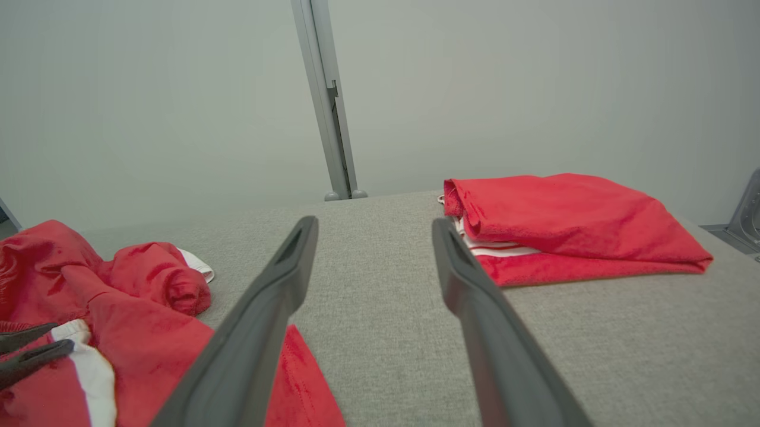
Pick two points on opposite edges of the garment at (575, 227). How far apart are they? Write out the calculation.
Actual span ≈ 19.7 cm
Opposite edges: (465, 233), (678, 222)
Span in the image = √((678 − 465)² + (233 − 222)²) = 213 px
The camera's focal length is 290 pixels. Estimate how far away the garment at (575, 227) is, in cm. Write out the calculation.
Distance = focal length × actual span / span in the image = 290 × 19.7 / 213 = 26.8 cm
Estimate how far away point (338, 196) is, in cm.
74.6
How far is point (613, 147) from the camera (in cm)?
66.1
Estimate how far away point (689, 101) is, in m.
0.60
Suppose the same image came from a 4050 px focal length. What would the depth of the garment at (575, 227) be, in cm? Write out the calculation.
Distance = focal length × actual span / span in the image = 4050 × 19.7 / 213 = 374.6 cm
